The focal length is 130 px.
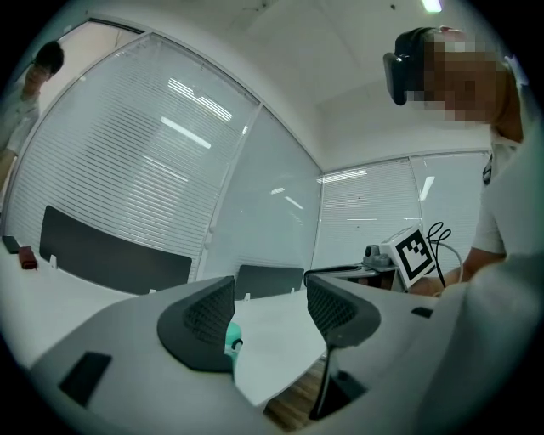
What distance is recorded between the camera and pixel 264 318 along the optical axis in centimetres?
61.2

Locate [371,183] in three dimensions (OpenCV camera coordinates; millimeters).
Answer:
(1188, -376, 1287)

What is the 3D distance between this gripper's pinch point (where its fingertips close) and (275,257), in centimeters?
99.7

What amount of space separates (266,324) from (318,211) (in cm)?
140.9

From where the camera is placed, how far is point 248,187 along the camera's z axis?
2.950 feet

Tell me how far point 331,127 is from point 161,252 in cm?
274.8

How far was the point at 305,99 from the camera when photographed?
165.1 cm

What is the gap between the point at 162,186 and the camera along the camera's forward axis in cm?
52.5

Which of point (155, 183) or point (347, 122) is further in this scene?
point (347, 122)

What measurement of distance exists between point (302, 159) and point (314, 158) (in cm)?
32.7

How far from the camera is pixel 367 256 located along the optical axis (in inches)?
7.51

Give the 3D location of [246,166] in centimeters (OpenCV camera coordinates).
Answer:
(-17.9, -35.9, 89.1)

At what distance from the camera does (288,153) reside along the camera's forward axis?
125.1cm

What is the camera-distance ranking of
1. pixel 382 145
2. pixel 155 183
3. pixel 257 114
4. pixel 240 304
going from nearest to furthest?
pixel 155 183 < pixel 240 304 < pixel 257 114 < pixel 382 145

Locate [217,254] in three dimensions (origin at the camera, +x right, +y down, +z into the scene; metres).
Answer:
(-0.325, 0.235, 0.718)

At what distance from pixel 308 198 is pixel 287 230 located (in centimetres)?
52.3

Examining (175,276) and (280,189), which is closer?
(175,276)

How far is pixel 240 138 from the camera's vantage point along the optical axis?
2.817 feet

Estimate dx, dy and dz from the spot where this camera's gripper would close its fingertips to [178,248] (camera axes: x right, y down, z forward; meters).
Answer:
(-0.489, 0.118, 0.457)

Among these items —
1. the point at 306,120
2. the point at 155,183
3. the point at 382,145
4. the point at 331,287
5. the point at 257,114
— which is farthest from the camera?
the point at 306,120

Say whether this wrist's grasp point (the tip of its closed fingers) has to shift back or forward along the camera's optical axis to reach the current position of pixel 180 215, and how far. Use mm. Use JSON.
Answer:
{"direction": "forward", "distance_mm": 477}

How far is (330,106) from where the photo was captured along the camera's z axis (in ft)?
6.526

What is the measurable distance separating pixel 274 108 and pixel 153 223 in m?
1.467

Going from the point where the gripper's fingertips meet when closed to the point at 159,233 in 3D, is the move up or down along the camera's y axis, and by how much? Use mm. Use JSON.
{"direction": "down", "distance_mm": 35}

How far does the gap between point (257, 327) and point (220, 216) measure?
0.641 meters

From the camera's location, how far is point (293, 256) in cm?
123.4

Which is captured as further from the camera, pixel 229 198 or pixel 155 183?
pixel 229 198
